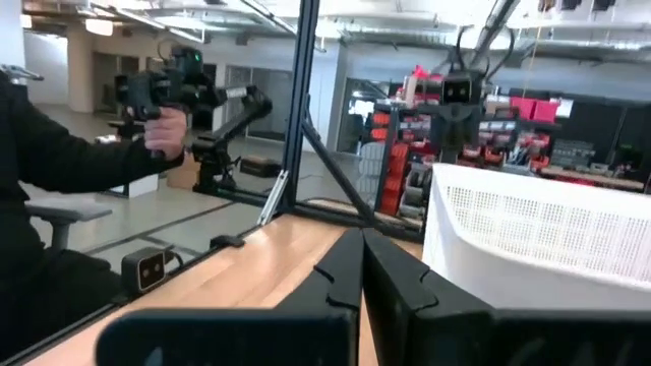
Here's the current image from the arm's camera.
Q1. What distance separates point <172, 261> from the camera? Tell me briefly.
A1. 48.7 cm from the camera.

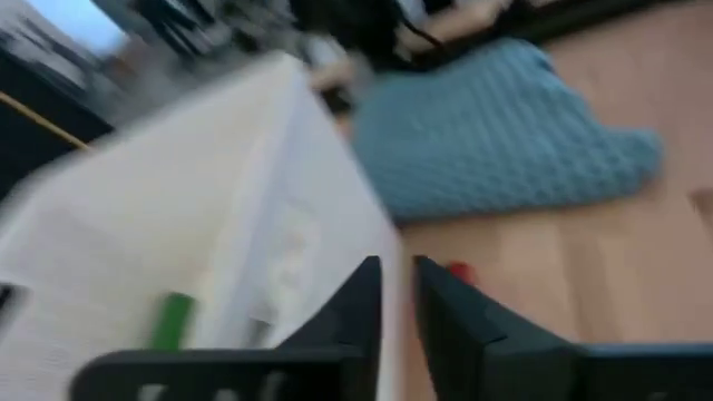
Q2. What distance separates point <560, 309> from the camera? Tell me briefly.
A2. 30.8 cm from the camera.

